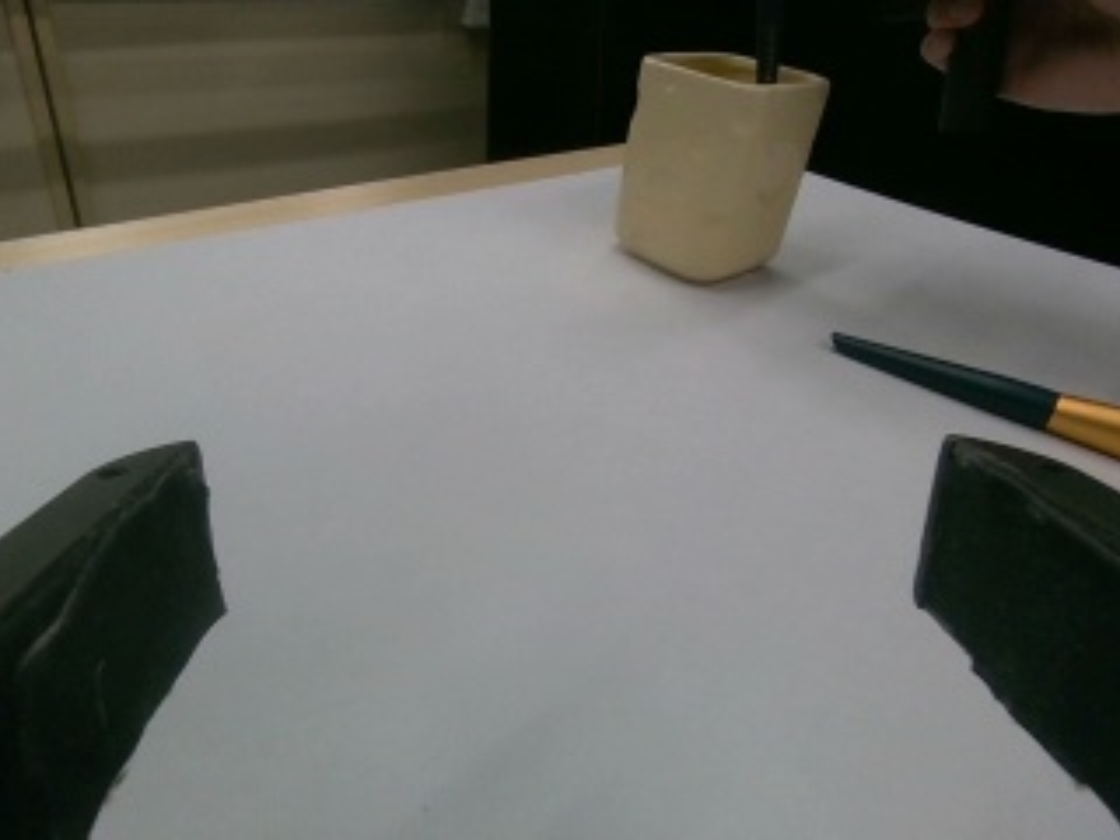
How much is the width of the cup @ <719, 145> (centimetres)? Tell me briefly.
That'd be about 9.5 cm.
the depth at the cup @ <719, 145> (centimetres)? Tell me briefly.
38.8 cm.
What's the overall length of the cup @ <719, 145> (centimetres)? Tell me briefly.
My estimate is 13.6 cm.
